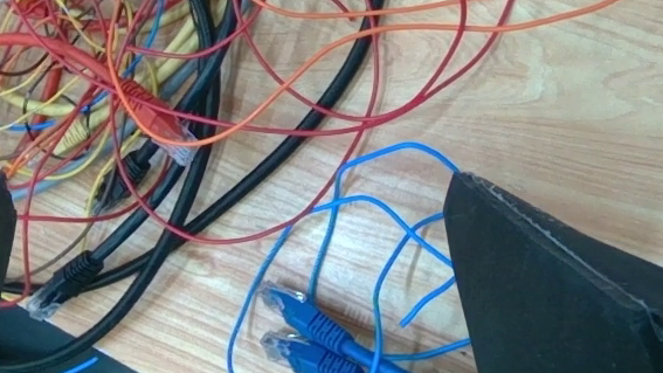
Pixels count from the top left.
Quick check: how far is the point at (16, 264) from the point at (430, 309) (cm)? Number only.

20.4

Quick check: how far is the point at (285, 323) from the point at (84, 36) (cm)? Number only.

15.7

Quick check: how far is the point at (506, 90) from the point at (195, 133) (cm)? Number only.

12.6

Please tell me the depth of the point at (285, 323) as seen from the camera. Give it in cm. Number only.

31.6

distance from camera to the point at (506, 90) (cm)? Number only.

29.2

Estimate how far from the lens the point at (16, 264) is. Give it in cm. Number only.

36.5

